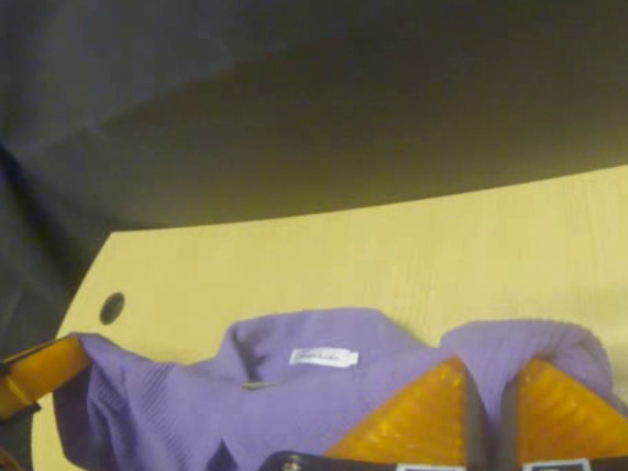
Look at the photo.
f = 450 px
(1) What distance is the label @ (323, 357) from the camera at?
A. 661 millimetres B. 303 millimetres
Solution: B.
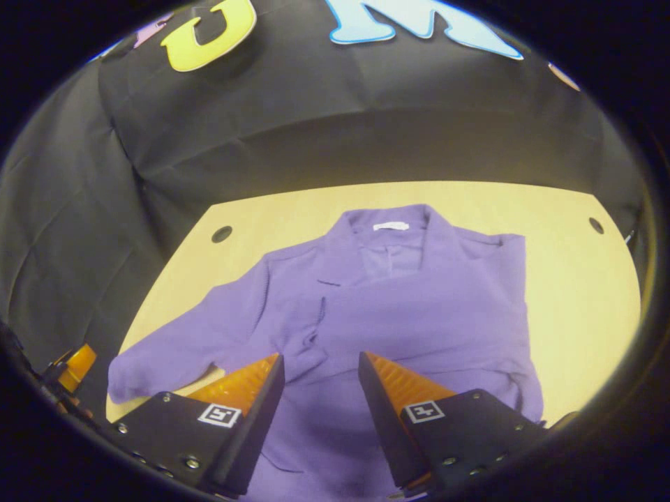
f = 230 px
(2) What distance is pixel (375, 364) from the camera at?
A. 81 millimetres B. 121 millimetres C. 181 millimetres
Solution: B.
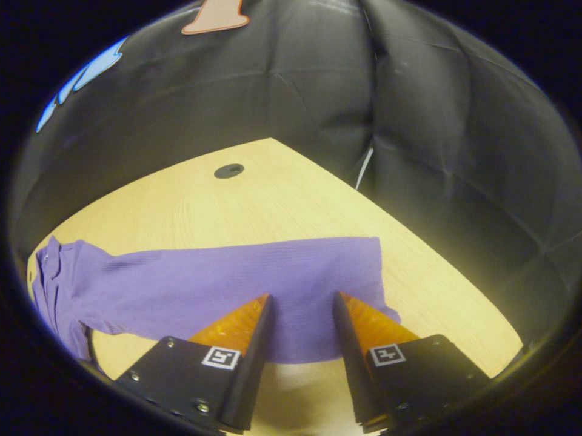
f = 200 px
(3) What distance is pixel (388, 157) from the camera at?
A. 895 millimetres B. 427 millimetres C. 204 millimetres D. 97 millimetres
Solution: B.
